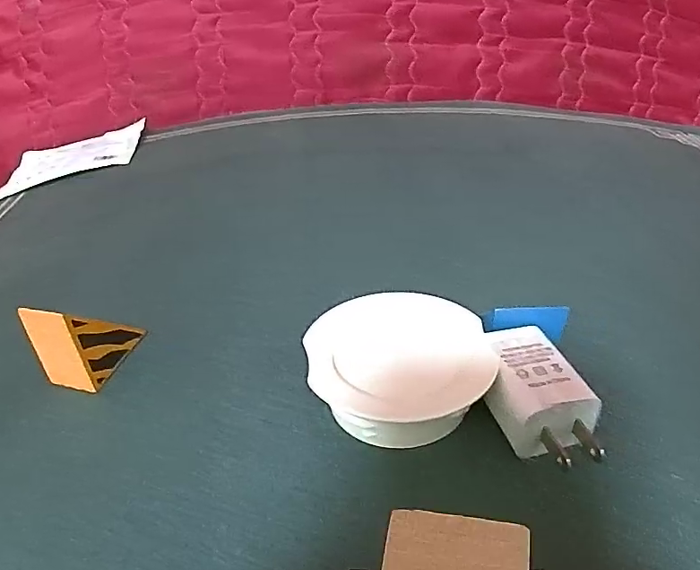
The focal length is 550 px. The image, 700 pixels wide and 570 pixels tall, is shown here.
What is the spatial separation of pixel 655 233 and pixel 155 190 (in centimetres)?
34.3

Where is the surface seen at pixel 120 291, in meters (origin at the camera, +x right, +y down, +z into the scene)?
(-0.121, -0.003, 0.276)

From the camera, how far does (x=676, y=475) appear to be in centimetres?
15.4

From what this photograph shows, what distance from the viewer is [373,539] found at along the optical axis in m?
0.145

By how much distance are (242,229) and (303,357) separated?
129mm

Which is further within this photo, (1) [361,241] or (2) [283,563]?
(1) [361,241]

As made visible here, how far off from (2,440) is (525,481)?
205 millimetres

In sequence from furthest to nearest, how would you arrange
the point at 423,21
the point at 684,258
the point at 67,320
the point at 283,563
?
1. the point at 423,21
2. the point at 684,258
3. the point at 67,320
4. the point at 283,563

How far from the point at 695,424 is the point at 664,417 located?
0.014 meters

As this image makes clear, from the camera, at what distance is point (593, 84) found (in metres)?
0.591

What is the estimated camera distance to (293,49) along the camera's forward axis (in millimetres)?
554

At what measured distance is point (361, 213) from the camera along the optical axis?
32.9 centimetres

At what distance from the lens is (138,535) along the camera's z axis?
0.151m

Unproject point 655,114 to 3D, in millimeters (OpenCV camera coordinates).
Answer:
(365, -241, 608)

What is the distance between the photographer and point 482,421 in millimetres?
182

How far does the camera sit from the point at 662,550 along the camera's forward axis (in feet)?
0.428

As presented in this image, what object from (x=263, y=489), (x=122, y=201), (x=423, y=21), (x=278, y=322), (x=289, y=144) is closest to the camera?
(x=263, y=489)

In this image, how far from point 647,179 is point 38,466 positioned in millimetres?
439

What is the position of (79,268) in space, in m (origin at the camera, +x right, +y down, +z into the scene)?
(-0.161, -0.019, 0.304)

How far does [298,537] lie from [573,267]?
19.7 centimetres

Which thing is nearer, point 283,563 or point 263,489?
point 283,563

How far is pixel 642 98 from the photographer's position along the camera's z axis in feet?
1.965

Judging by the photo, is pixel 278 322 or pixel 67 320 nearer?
pixel 67 320
